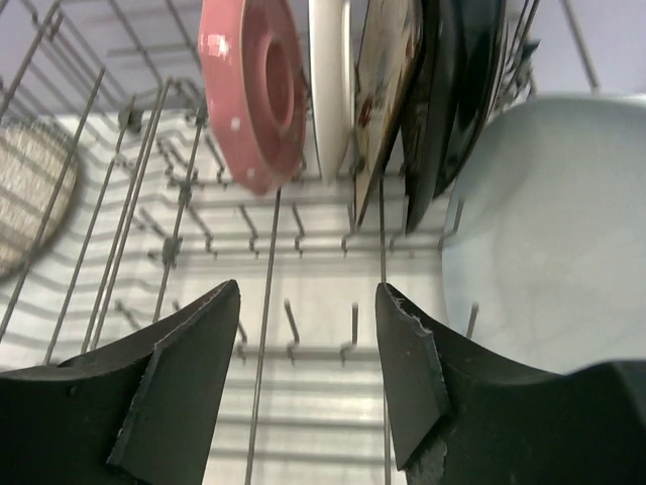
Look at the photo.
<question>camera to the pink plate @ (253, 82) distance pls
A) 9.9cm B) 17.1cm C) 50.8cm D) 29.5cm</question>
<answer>D</answer>
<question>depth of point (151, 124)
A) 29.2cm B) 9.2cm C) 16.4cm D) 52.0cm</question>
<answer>D</answer>
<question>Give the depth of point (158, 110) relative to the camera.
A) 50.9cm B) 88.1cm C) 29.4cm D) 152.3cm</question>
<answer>A</answer>
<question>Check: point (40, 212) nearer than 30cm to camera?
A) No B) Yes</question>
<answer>A</answer>
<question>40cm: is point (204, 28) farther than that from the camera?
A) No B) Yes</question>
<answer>A</answer>
